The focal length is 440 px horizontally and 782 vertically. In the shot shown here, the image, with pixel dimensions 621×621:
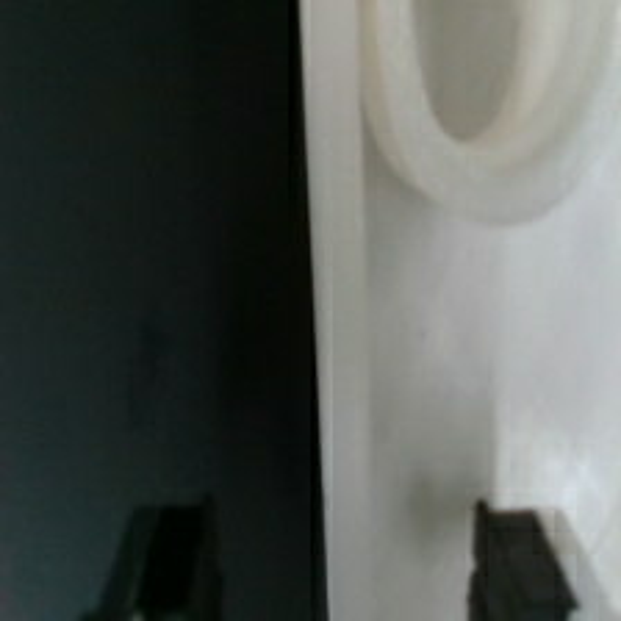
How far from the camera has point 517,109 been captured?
79 millimetres

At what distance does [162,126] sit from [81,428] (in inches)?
1.56

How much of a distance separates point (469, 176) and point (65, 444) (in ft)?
0.277

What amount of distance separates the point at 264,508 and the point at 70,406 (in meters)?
0.043

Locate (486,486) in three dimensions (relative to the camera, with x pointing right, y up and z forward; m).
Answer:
(0.037, -0.022, 0.094)

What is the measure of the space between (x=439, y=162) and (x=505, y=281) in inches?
1.27

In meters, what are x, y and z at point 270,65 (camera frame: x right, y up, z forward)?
(-0.008, 0.026, 0.083)

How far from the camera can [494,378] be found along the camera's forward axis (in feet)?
0.298

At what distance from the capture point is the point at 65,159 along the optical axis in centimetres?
8.4

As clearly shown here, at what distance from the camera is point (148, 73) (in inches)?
3.26

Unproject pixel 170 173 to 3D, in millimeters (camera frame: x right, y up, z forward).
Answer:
(-28, 14, 85)

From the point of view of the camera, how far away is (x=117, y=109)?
8.3 cm

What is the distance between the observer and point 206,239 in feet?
0.286

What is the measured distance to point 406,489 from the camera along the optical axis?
94 millimetres

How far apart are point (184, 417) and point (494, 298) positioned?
2.57 inches

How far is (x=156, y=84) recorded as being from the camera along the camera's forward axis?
0.272 feet

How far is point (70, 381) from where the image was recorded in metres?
0.090

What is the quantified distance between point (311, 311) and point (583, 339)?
5.7 centimetres
